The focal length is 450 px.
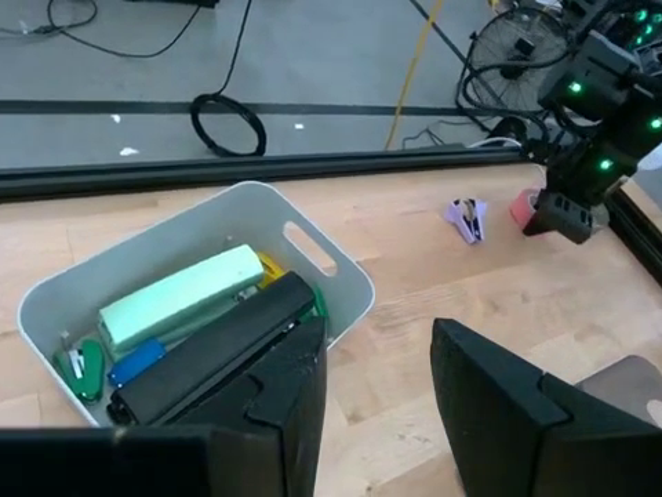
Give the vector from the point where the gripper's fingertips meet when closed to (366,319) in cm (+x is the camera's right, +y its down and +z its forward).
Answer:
(2.1, 4.5, 30.3)

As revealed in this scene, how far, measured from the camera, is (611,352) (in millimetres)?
503

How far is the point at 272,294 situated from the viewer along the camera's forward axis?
0.324 m

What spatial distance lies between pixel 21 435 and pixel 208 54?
2397 millimetres

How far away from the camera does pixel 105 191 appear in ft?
1.298

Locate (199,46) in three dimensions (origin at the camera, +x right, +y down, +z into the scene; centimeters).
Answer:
(-64.0, -98.2, 217.5)

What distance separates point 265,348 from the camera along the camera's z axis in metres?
0.310

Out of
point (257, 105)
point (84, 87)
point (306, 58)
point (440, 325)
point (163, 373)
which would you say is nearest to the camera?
point (440, 325)

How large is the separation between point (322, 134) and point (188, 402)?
1.904 meters

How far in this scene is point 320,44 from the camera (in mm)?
2601

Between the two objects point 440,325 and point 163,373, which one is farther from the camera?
point 163,373

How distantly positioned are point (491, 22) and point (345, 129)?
1183 millimetres

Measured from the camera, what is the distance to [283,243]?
36.9 centimetres

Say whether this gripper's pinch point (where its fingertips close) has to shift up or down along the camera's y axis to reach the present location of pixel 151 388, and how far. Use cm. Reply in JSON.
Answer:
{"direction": "down", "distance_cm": 6.5}

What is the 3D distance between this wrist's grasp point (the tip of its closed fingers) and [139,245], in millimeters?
233

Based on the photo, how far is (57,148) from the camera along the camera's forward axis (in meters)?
1.537

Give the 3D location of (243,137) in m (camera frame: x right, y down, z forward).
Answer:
(-0.350, -0.445, 1.797)

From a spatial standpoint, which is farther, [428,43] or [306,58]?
[428,43]

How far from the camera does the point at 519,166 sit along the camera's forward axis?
0.681 m

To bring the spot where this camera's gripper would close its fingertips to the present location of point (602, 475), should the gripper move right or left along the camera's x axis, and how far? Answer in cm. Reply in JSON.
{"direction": "right", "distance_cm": 1.8}

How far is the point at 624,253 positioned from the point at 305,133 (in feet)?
5.217

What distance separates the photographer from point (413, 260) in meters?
0.480

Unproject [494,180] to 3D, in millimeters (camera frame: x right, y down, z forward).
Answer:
(232, -97, 631)

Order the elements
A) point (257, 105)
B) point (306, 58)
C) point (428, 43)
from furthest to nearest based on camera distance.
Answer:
point (428, 43)
point (306, 58)
point (257, 105)

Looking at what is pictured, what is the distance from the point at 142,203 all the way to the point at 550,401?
0.398m

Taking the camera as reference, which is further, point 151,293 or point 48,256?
point 48,256

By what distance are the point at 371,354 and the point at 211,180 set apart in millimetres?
227
